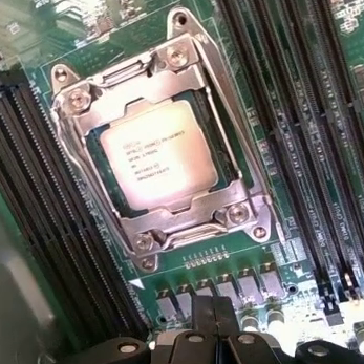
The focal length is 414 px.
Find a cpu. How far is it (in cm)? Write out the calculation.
Location: (161, 156)
Edge pixels: (140, 111), (179, 201)
Apparent size = √((179 - 140)² + (201 - 111)²) = 98 px
Actual size ≈ 4.1 cm
Distance from the camera = focal length × actual size / apparent size = 414 × 4.1 / 98 = 17.3 cm
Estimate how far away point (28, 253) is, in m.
0.213
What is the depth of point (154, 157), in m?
0.174
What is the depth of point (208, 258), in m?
0.194
